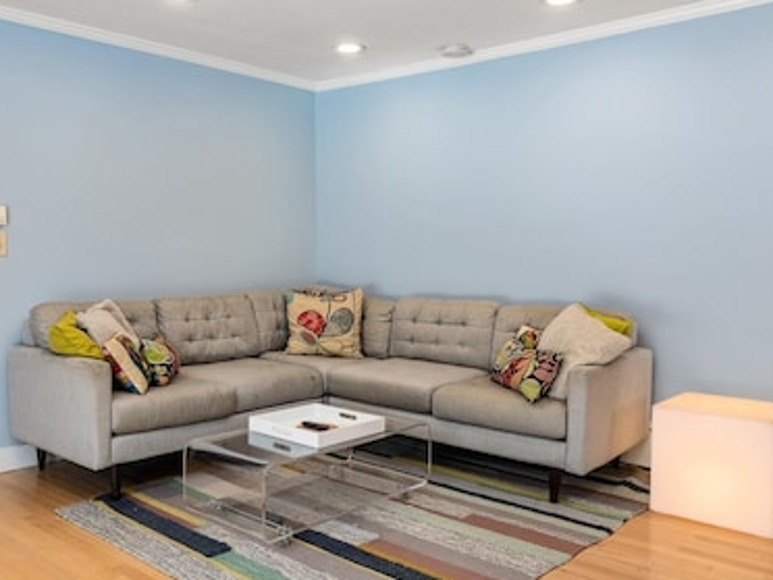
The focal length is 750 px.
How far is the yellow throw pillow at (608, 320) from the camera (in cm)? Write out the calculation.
Endpoints: (582, 306), (636, 327)
Physical size: about 29.9 cm
Size in pixels = sqrt((636 - 582)^2 + (327 - 306)^2) = 58 px
Depth = focal length * physical size / size in pixels = 750 * 29.9 / 58 = 386.6 cm
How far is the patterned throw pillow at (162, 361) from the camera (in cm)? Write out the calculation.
Endpoints: (160, 337), (160, 386)
Physical size: about 25.1 cm
Size in pixels = 386 - 337 = 49 px
Depth = focal length * physical size / size in pixels = 750 * 25.1 / 49 = 384.2 cm
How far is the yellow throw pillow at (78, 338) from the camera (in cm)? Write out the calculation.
Endpoints: (49, 348), (101, 348)
Physical size: about 26.1 cm
Size in pixels = 101 - 49 = 52 px
Depth = focal length * physical size / size in pixels = 750 * 26.1 / 52 = 376.4 cm
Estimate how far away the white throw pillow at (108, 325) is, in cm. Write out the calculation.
Endpoints: (104, 299), (133, 343)
Physical size: about 26.8 cm
Size in pixels = sqrt((133 - 104)^2 + (343 - 299)^2) = 53 px
Depth = focal length * physical size / size in pixels = 750 * 26.8 / 53 = 379.2 cm
